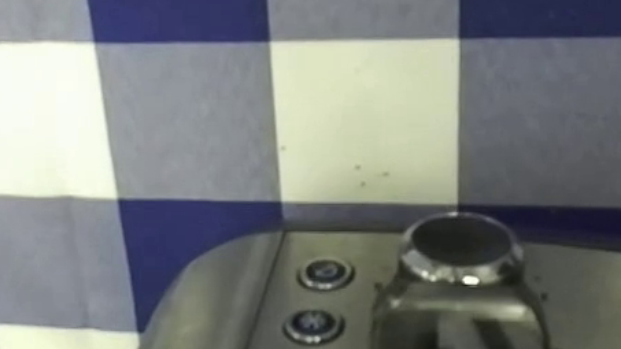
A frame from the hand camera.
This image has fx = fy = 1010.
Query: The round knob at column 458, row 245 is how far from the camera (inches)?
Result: Its depth is about 7.5 inches.
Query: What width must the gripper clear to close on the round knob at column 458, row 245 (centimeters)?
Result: I'd estimate 2.3 centimeters.
